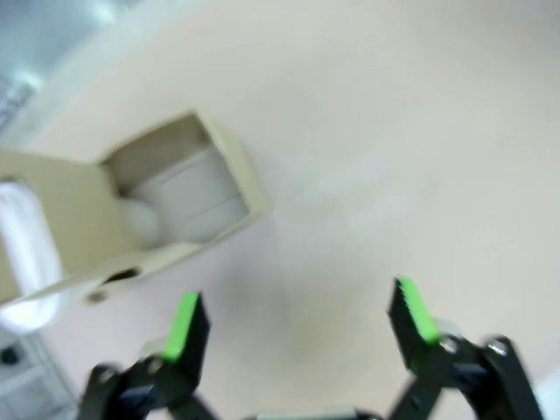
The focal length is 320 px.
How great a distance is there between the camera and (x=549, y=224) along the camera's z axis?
0.863 ft

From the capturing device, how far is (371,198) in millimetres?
288

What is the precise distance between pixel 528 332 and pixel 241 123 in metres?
0.39

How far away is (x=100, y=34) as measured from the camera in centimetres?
123.3

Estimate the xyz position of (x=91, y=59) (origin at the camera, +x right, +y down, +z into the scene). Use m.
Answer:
(-0.926, -0.765, 1.235)

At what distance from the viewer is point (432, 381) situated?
0.07 m

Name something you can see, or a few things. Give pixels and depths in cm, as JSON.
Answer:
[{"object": "carrier", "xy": [232, 165], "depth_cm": 21.6}]

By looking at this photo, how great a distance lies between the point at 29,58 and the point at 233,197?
6.576 feet

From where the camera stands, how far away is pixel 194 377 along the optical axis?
4.30 inches

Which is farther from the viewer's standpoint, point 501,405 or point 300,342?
point 300,342

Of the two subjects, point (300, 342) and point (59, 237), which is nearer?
point (59, 237)

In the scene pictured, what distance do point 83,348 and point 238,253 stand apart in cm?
24.9

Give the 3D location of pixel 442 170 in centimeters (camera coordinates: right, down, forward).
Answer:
(15.8, -4.3, 27.9)

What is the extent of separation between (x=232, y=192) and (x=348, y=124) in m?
0.13

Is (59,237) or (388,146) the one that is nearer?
(59,237)

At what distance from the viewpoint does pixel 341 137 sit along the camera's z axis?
0.953 ft

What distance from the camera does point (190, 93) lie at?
0.31 meters

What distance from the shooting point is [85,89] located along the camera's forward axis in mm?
324
